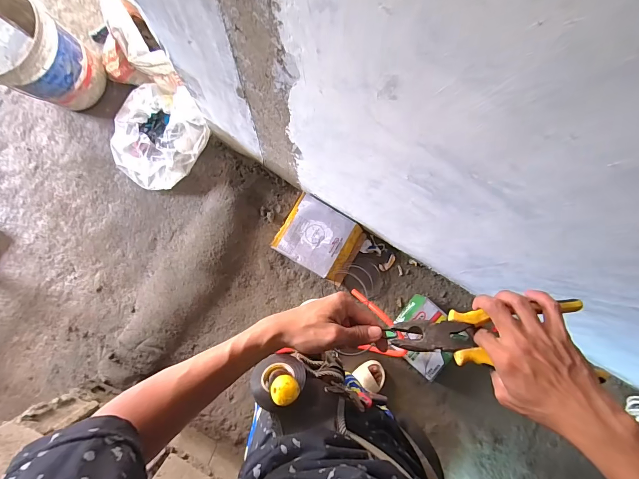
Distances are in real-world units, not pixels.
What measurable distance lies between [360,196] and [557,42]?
0.710 m

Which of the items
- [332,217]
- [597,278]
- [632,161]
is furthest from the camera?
[332,217]

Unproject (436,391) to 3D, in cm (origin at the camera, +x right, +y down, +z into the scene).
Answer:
(46.1, 59.7, 128.5)

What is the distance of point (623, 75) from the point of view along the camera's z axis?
0.296 meters

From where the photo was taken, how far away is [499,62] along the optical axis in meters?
0.356

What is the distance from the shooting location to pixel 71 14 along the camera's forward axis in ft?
4.266

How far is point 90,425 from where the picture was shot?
0.853ft

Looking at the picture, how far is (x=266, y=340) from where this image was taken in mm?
355

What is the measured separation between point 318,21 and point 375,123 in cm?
19.4

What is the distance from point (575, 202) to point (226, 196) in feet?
3.608

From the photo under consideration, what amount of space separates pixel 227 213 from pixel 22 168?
2.686ft

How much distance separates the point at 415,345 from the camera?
36.4 cm

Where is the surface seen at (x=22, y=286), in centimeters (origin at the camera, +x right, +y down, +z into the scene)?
(-114.9, 18.1, 126.6)

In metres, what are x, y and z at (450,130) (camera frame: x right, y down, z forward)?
(0.202, -0.168, 0.504)

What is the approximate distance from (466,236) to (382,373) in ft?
2.290

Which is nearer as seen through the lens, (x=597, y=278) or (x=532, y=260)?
(x=597, y=278)

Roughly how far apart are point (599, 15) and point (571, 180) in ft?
0.803

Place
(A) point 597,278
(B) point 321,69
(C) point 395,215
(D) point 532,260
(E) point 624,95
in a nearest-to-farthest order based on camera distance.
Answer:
1. (E) point 624,95
2. (B) point 321,69
3. (A) point 597,278
4. (D) point 532,260
5. (C) point 395,215

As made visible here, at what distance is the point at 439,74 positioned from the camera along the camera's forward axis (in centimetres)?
41.9

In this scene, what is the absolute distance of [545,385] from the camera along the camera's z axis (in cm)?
30.2

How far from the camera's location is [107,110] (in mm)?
1282

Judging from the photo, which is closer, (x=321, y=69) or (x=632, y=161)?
(x=632, y=161)

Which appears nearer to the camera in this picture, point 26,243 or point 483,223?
point 483,223
